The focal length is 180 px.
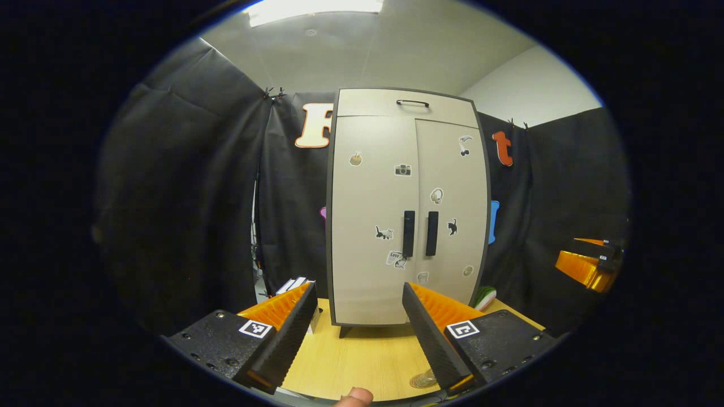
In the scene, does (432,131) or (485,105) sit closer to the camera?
(432,131)

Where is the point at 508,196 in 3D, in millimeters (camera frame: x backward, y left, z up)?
(-774, -822, 65)

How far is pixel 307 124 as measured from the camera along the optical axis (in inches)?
32.19

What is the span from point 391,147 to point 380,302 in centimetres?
52.6

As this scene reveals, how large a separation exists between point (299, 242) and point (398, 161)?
0.66m

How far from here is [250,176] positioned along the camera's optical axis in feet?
2.44

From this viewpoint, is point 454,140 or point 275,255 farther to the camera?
point 275,255

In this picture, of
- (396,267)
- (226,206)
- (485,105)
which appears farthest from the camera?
(485,105)

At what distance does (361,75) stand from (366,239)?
8.151ft

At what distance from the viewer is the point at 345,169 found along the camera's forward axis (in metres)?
0.49

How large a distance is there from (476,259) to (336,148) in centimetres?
58.2

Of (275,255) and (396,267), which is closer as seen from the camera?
(396,267)

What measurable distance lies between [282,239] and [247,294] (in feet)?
1.30

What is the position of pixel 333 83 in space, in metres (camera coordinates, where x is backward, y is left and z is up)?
(-2.000, 0.410, 1.989)

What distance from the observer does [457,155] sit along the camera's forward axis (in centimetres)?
47.7

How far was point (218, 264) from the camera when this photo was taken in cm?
54.9

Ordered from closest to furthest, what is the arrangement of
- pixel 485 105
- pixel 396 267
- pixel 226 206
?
pixel 396 267 → pixel 226 206 → pixel 485 105

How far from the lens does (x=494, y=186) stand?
784 millimetres

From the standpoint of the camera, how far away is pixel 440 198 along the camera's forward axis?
0.48 metres

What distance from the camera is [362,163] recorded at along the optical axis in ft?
1.59

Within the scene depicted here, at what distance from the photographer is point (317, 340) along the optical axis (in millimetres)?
512

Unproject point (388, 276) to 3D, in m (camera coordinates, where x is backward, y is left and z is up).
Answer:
(-0.481, -0.075, -0.229)

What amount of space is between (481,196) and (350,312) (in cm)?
58.9
